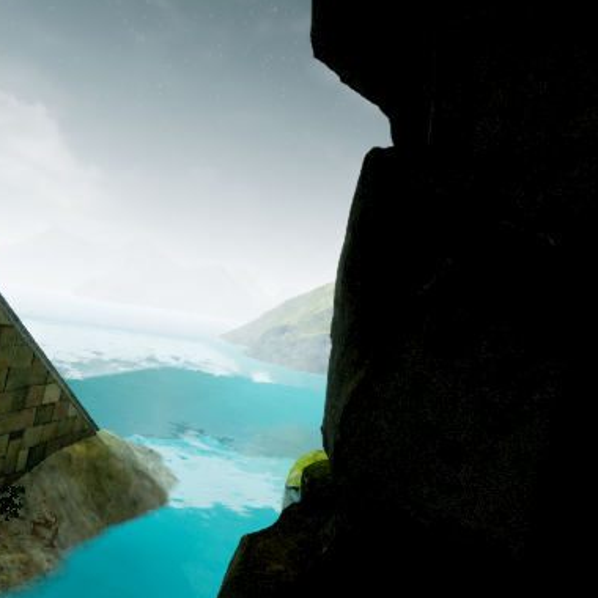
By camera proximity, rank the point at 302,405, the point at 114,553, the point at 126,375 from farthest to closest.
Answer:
1. the point at 126,375
2. the point at 302,405
3. the point at 114,553

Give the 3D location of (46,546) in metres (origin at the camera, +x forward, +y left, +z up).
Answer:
(9.27, 4.21, -4.19)

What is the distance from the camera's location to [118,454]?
12.0 meters

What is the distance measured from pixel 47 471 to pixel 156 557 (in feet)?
8.99

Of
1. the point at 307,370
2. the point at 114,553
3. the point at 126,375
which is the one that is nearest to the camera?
the point at 114,553

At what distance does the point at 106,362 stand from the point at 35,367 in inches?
2747

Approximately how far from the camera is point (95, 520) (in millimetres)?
10452

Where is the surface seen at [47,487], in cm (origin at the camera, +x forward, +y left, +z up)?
(1017, 461, -350)

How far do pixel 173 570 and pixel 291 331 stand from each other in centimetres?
4656

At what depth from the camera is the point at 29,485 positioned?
9929mm

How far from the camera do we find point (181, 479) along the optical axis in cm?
1432

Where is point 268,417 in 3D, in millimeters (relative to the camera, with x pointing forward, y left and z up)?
(42894, 2349, -9882)

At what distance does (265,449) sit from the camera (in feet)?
128

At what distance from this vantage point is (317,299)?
77.6m

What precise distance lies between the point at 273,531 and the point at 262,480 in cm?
1319

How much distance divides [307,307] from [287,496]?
226 feet

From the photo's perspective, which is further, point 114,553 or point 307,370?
point 307,370

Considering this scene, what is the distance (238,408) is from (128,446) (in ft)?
103

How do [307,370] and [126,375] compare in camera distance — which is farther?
[126,375]

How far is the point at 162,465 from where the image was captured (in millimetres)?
14455

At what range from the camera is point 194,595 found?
948cm

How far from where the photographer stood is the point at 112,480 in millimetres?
11336
